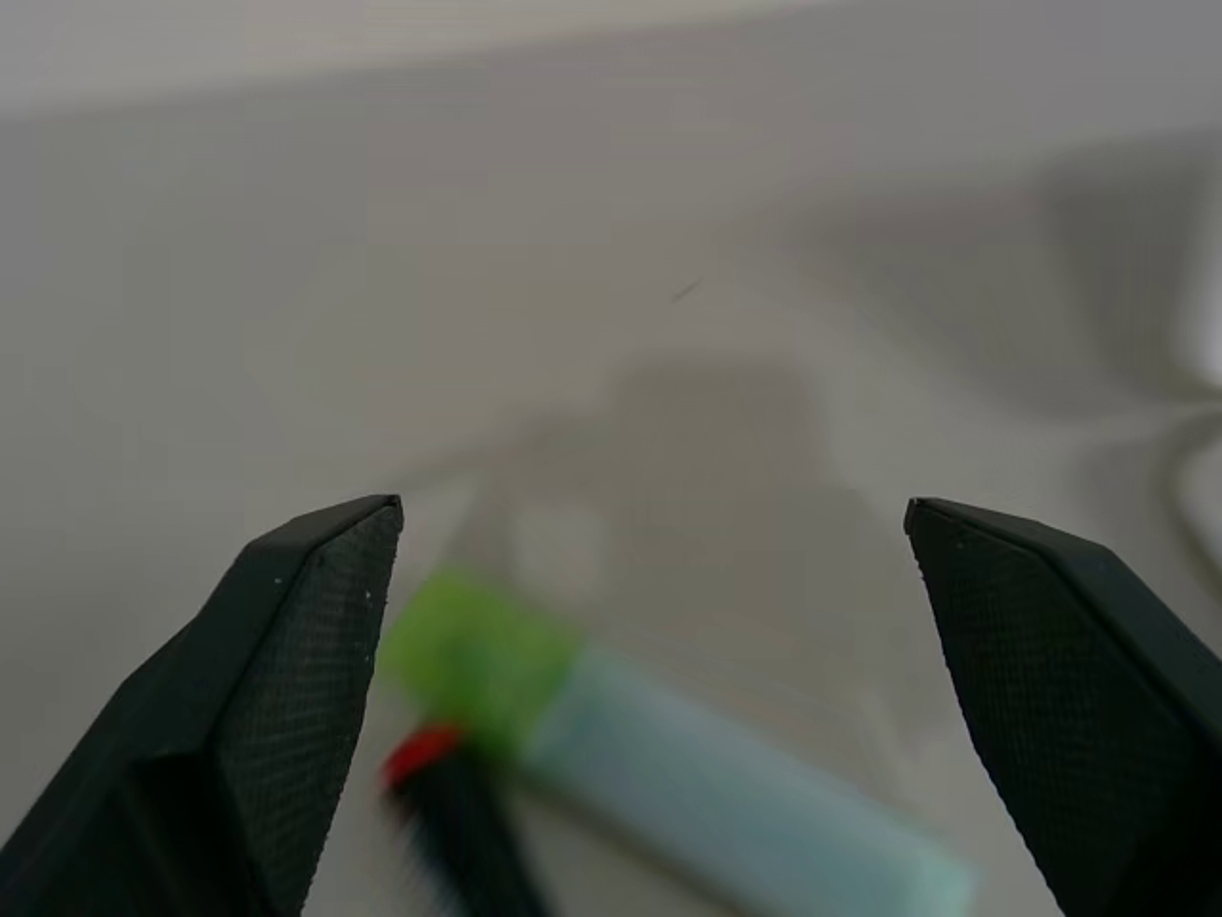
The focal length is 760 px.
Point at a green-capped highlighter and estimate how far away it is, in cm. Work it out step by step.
Position in the image: (774, 831)
Opposite edges: (639, 839), (712, 711)
Apparent size = sqrt((712 - 639)**2 + (839 - 711)**2) = 147 px
Actual size ~ 2.8 cm
Depth = focal length * actual size / apparent size = 760 * 2.8 / 147 = 14.5 cm
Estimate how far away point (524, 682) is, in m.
0.15
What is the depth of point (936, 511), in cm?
9.8
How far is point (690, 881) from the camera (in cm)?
13.7
